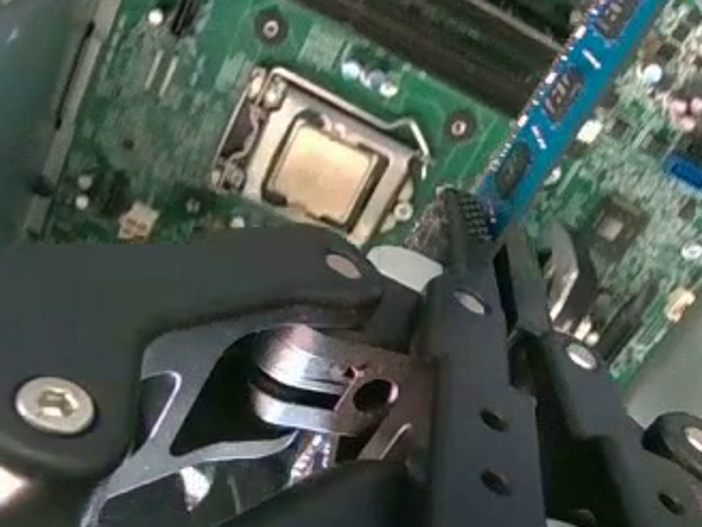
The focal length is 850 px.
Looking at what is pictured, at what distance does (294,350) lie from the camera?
4.33 inches

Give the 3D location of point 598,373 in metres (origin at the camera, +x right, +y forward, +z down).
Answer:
(0.037, 0.122, 0.016)

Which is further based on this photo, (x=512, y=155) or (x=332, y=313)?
(x=512, y=155)

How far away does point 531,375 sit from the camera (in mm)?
122

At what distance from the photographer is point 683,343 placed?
1.100 feet

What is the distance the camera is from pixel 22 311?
8.2 centimetres

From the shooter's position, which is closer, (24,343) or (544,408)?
(24,343)

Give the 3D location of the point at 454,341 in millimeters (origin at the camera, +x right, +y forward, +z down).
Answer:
(13, 106, 10)

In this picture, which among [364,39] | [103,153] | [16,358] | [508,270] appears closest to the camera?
[16,358]

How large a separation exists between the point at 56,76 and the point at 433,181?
5.47 inches

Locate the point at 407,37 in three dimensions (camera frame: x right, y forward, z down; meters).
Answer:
(0.020, 0.297, -0.078)

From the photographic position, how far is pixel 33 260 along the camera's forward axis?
8.9 centimetres

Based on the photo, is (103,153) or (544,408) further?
(103,153)

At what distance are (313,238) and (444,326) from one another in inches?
0.88

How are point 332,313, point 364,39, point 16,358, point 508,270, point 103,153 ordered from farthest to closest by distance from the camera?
1. point 103,153
2. point 364,39
3. point 508,270
4. point 332,313
5. point 16,358

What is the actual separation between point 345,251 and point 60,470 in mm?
58

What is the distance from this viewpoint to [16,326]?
0.263ft

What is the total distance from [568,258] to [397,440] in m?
0.190

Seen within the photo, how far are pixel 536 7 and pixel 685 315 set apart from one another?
0.142m

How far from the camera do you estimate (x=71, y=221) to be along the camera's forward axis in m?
0.344

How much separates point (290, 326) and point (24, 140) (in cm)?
22.6

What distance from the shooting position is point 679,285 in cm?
33.5

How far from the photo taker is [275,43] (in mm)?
307
